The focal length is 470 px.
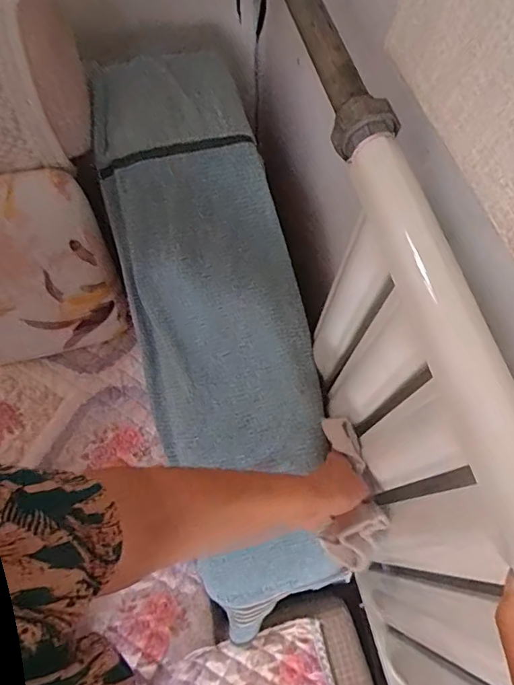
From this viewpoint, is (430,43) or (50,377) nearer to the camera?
(430,43)

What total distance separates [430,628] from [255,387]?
38.6cm

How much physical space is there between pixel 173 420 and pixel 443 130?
49.3cm

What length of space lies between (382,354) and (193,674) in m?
0.56

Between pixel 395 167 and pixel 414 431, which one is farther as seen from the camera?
pixel 414 431

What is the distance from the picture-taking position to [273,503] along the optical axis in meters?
0.45

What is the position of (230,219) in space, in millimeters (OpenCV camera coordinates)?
(-38, -178, 680)

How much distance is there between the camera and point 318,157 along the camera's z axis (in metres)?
0.88

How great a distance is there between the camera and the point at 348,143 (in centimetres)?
39.6

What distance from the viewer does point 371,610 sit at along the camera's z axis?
2.240 feet

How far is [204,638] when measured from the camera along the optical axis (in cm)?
68.7

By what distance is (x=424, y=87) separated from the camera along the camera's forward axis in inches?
13.84

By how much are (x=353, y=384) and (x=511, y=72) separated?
1.166 feet

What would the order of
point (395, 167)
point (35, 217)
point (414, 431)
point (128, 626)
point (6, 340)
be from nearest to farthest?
1. point (395, 167)
2. point (414, 431)
3. point (35, 217)
4. point (128, 626)
5. point (6, 340)

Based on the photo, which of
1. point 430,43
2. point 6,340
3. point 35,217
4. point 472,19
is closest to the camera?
point 472,19

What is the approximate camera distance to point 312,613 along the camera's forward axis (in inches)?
27.82

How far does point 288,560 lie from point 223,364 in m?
0.28

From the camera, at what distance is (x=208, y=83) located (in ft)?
2.41

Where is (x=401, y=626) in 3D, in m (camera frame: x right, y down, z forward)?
(0.198, 0.388, 0.646)

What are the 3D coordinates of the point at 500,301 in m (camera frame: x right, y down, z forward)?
(0.185, -0.031, 0.359)

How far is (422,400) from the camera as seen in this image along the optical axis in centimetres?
40.0

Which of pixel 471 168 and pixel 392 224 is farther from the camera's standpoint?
pixel 392 224

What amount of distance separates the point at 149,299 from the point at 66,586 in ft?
1.59
